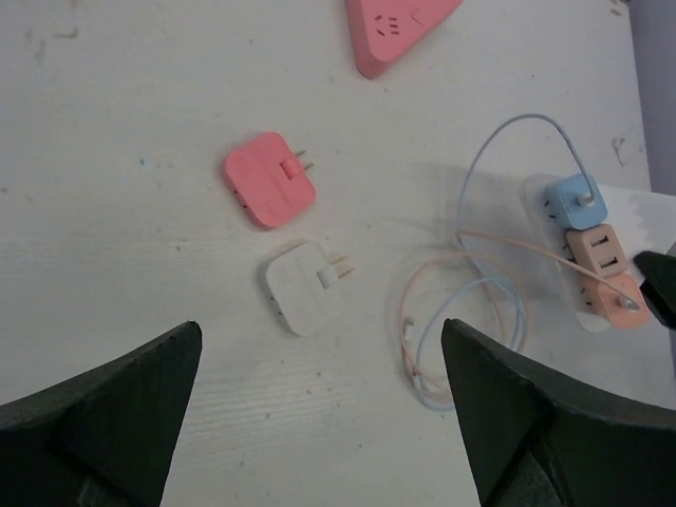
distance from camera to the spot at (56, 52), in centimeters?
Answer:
26.0 centimeters
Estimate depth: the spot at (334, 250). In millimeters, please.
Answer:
349 millimeters
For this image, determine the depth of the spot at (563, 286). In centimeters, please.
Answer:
35.7 centimeters
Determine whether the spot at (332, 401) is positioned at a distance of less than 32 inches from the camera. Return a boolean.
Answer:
True
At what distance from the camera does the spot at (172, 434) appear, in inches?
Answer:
4.7 inches
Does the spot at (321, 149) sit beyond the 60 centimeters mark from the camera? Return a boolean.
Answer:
False
